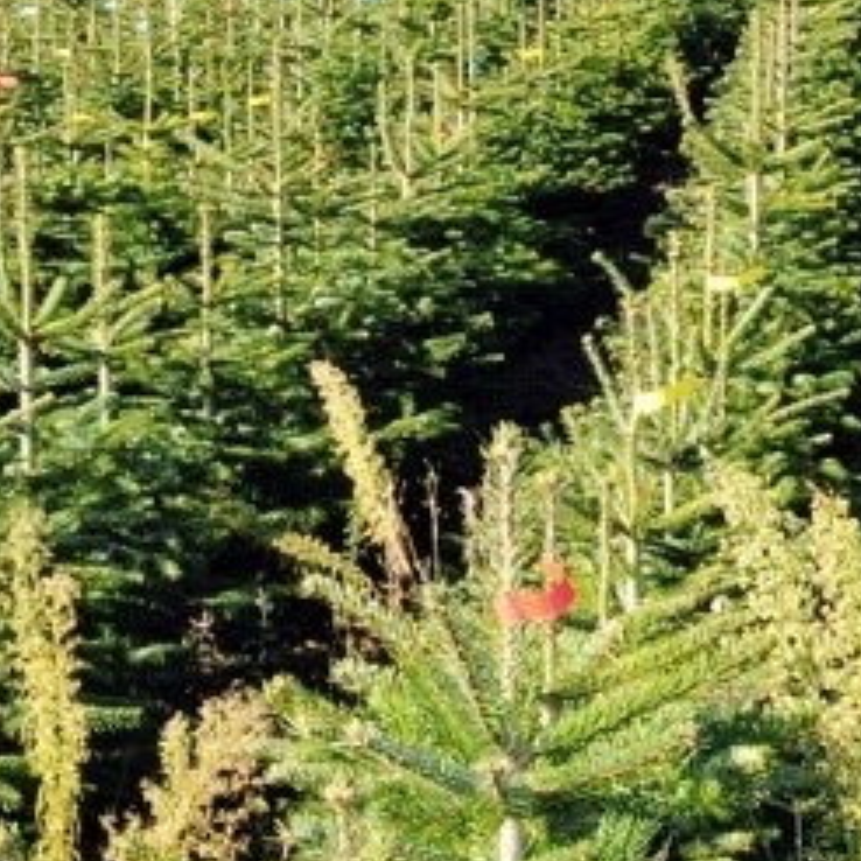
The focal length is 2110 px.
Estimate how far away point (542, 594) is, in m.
2.770
